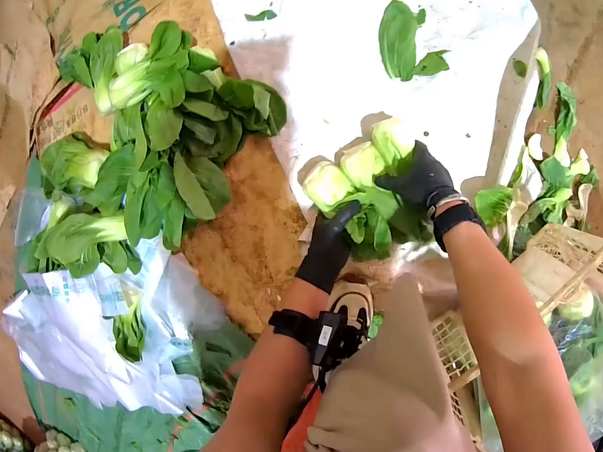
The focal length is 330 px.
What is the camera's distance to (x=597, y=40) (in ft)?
1.289

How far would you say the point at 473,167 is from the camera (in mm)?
501

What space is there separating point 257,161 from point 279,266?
180 millimetres

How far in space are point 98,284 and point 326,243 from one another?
0.465 meters

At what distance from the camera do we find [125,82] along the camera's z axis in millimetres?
410

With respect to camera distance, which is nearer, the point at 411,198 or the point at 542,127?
the point at 411,198

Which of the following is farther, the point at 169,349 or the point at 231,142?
the point at 169,349

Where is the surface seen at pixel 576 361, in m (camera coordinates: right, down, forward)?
(0.374, 0.189, 0.308)

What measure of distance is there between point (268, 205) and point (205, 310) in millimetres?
229

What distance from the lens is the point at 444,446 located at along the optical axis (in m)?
0.164

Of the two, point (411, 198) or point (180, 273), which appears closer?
point (411, 198)

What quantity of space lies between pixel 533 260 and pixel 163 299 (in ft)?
2.121

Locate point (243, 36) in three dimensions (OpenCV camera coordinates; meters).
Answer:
(-0.107, -0.304, 0.462)

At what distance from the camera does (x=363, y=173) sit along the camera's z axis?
0.463m

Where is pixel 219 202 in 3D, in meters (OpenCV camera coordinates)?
(-0.126, -0.036, 0.491)

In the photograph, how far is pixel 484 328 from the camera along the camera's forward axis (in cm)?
26.1

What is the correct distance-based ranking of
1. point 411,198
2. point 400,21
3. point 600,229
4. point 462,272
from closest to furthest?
point 462,272 → point 411,198 → point 400,21 → point 600,229

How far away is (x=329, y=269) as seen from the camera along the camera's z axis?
444 millimetres

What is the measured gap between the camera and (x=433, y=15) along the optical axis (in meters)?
0.428

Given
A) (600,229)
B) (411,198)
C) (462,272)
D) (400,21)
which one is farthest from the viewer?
(600,229)

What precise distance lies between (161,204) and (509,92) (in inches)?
23.52

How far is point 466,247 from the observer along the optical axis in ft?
1.003

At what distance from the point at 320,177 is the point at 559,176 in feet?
1.481
